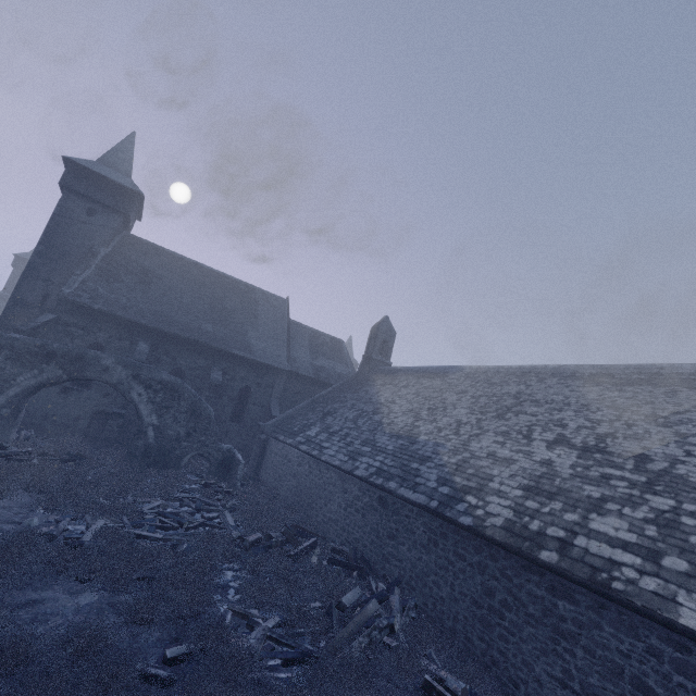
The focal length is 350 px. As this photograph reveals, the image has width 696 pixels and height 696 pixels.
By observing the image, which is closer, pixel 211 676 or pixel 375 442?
pixel 211 676

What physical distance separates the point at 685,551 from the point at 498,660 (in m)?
4.20

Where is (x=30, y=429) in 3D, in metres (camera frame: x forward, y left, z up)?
(17.55, 15.98, -4.09)

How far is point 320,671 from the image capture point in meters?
6.04

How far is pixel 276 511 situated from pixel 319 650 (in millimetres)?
8789

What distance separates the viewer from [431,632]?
784cm

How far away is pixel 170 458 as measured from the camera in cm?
1667

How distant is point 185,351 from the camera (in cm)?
2150

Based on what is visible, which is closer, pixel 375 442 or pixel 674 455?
pixel 674 455

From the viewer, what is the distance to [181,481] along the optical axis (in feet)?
52.7

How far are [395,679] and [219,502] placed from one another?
33.1ft

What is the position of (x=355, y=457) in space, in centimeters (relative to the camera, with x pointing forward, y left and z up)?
(1411, -29, -443)

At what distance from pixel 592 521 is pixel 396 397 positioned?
37.3 feet

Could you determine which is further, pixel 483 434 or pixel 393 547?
pixel 483 434

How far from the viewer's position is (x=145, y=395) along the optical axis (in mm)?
16422

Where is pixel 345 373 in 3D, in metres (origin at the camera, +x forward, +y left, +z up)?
(28.77, 0.22, -2.11)

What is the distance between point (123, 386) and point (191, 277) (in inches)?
438

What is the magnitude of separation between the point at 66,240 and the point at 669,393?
29.5 metres

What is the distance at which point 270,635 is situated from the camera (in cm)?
690

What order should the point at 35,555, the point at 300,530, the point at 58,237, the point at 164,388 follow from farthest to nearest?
1. the point at 58,237
2. the point at 164,388
3. the point at 300,530
4. the point at 35,555

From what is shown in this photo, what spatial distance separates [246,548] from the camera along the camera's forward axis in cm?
1059

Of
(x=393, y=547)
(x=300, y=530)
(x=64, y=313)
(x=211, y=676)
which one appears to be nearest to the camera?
(x=211, y=676)

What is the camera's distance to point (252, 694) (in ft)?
16.4
